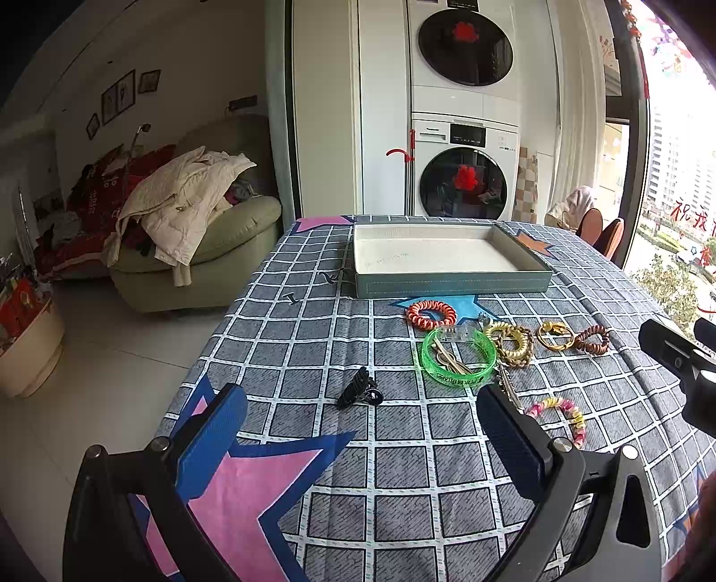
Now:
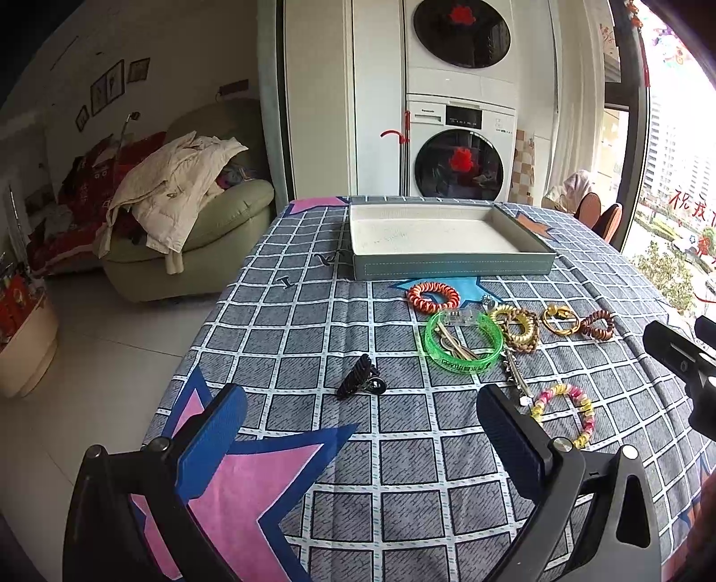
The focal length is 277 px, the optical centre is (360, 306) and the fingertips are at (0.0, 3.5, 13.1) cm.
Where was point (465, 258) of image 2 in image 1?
[464, 277]
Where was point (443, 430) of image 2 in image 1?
[436, 439]
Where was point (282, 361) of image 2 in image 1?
[286, 373]
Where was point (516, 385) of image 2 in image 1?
[508, 398]
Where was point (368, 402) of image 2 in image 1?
[365, 412]
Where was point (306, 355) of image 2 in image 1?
[309, 367]
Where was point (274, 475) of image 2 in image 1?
[274, 478]
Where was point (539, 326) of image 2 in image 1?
[533, 341]
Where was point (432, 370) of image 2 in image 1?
[427, 384]
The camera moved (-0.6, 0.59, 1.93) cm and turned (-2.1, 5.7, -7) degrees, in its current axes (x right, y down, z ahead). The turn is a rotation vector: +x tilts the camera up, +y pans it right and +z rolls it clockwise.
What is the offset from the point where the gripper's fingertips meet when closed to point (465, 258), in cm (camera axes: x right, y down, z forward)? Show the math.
Same point in image 1: (464, 277)
Lens distortion: too large to triangulate
Depth ≈ 32.0 cm
Right of the camera ≈ 12.9 cm
Down from the camera ≈ -5.9 cm
From the fingertips = (right, down, depth) - fingertips = (12.9, -5.9, 32.0) - (0.0, 3.5, 13.1) = (12.9, -9.4, 18.9) cm
Between the fingers? no
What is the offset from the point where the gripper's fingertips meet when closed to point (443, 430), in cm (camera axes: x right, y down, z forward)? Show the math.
Same point in image 1: (436, 439)
Lens distortion: too large to triangulate
Depth ≈ 18.8 cm
Right of the camera ≈ 6.3 cm
Down from the camera ≈ 9.4 cm
From the fingertips = (right, down, depth) - fingertips = (6.3, 9.4, 18.8) - (0.0, 3.5, 13.1) = (6.3, 5.9, 5.7) cm
Between the fingers? no
